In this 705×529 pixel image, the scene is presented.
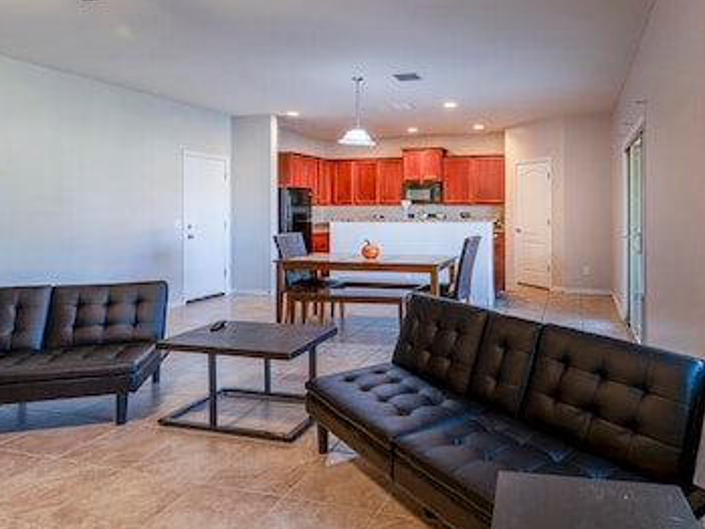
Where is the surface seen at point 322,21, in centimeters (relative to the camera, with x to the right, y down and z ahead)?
(-20, -175, 375)

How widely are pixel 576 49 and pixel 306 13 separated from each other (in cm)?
229

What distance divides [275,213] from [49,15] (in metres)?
4.35

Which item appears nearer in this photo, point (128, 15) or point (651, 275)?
point (651, 275)

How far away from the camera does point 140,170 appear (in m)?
6.64

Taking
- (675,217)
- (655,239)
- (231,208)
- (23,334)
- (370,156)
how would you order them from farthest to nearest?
(370,156)
(231,208)
(23,334)
(655,239)
(675,217)

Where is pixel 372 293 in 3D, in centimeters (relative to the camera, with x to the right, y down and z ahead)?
(25, 27, 568)

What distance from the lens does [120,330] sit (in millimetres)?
3968

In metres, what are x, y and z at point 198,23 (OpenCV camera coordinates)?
(-1.09, -1.77, 3.95)

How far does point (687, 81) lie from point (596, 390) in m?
1.49

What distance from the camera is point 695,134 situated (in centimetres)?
210

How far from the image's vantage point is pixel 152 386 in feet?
13.8

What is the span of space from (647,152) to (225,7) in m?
3.00

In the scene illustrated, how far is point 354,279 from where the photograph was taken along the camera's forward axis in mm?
6787

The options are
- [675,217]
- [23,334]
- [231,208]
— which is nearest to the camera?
[675,217]

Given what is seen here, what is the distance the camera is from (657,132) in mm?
3023

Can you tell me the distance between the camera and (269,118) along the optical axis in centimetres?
787

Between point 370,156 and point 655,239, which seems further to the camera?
point 370,156

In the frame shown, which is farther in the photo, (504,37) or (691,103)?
(504,37)

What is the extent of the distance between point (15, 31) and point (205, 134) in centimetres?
326

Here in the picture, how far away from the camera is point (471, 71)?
5.00 metres

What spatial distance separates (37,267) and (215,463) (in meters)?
3.66

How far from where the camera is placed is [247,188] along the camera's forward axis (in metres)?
8.13
